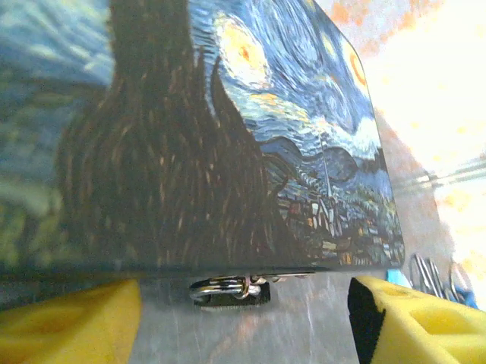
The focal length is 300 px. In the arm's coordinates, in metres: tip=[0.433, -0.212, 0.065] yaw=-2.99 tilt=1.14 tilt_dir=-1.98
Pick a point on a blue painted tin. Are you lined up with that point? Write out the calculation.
Blue painted tin: pixel (228, 128)
Going straight down, the gripper lands at: (154, 299)
Gap right in the image ≈ -0.033 m, after correcting for the viewing angle (in raw pixels, the point is right of the landing spot)
Gap up in the image ≈ 0.034 m
Image right, in the arm's axes = (cos(yaw), sin(yaw)) = (cos(-2.99), sin(-2.99)) = (-0.989, -0.151)
Image up, in the arm's axes = (-sin(yaw), cos(yaw)) = (0.151, -0.989)
Move = gap right * image right + gap up * image up = -0.033 * (-0.989, -0.151) + 0.034 * (0.151, -0.989) = (0.038, -0.029) m
Goal = tip + move = (0.433, -0.212) + (0.038, -0.029) = (0.471, -0.241) m
Length of the move = sqrt(0.038^2 + (-0.029)^2) = 0.048 m
Lined up (within 0.02 m)? 0.048 >= 0.02, so no
